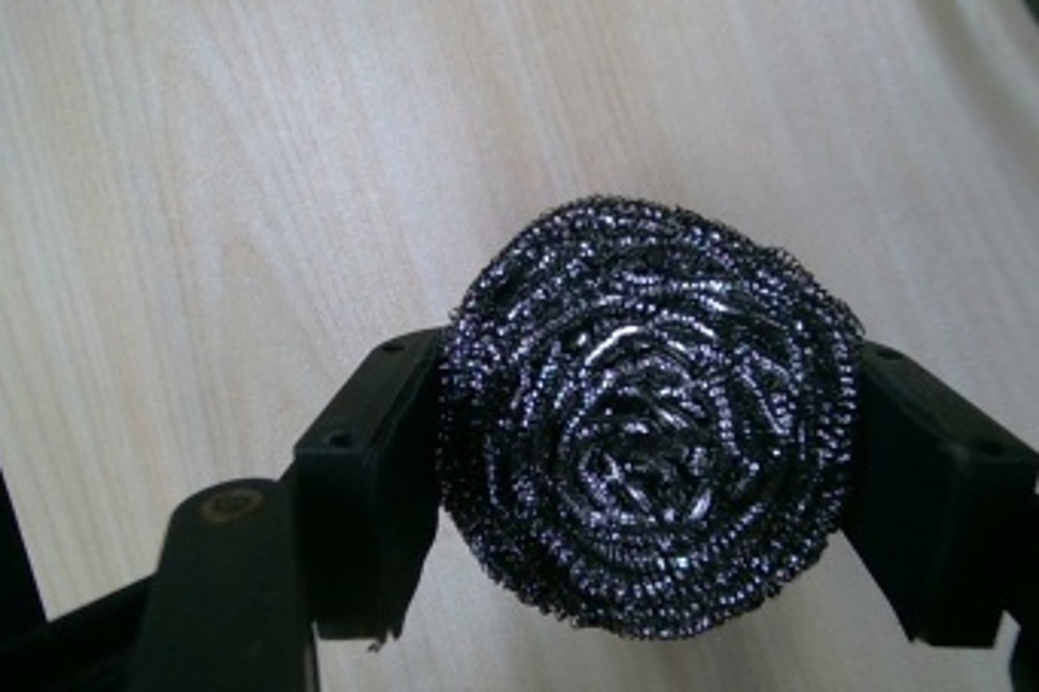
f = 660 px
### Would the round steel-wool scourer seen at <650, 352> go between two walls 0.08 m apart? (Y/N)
Y.

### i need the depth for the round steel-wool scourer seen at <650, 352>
About 6.7 cm.

